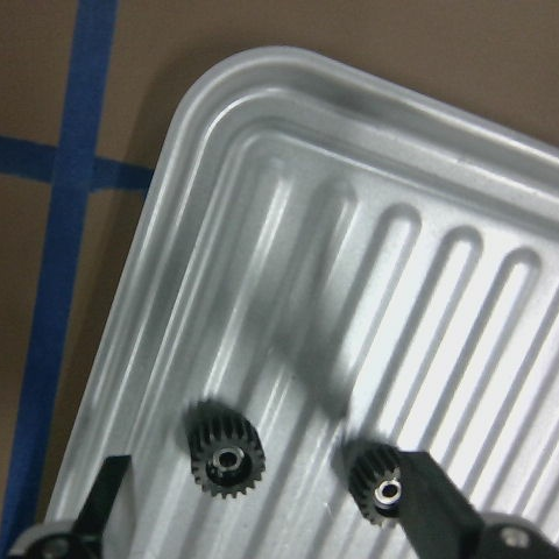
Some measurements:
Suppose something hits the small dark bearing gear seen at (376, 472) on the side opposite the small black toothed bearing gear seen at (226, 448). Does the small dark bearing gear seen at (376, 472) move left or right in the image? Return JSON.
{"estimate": "left"}
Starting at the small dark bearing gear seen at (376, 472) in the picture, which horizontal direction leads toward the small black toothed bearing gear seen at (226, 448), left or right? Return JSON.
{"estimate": "left"}
